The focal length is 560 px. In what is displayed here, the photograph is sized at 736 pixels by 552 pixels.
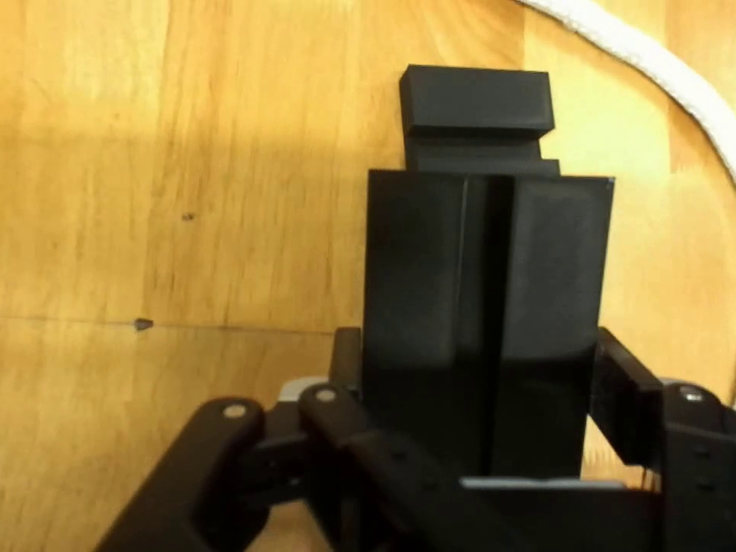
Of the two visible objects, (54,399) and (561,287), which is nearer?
(561,287)

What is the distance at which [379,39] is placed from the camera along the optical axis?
24.0cm

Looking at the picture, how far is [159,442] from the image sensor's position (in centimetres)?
19.9

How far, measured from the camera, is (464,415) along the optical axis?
0.496ft

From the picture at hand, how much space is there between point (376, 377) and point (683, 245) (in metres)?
0.19

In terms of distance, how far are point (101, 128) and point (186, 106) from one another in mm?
32

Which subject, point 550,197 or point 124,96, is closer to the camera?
point 550,197

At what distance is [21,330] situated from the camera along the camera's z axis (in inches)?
7.59

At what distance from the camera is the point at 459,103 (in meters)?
0.23

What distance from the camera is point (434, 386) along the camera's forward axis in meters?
0.15

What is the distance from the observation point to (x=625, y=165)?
26.4cm

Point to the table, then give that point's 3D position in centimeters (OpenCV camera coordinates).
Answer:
[51,192], at (-11.3, -3.0, 20.1)

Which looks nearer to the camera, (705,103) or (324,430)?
(324,430)

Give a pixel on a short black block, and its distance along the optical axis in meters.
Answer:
(481, 100), 0.232 meters

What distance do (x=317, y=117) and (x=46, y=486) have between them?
6.54 inches

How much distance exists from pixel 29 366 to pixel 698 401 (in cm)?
19.9

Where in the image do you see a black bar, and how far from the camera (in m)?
[416,268], 0.142 m

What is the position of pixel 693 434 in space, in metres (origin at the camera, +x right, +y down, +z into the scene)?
(0.058, 0.028, 0.100)

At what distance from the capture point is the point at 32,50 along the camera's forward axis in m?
0.20

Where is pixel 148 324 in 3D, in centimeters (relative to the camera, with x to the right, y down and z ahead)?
(-7.9, 1.8, 20.3)
